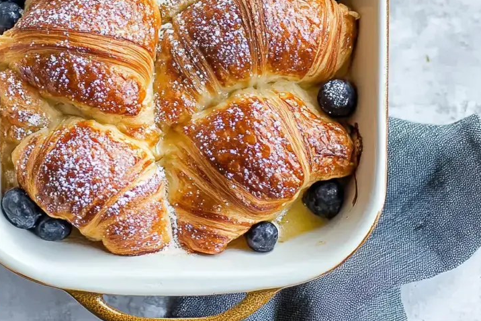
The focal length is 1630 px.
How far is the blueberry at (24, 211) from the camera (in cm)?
82.1
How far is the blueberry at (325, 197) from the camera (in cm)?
83.2
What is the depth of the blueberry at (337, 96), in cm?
82.6
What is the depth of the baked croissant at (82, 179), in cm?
80.8
